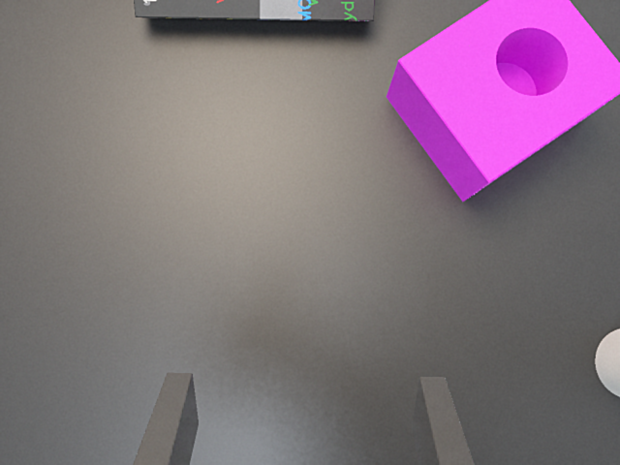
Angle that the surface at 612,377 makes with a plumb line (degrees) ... 0
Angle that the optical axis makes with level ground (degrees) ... 82
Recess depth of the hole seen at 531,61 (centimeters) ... 3.4
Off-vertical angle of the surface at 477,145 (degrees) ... 90
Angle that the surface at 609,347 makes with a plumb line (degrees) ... 0
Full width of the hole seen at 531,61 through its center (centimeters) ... 3.0
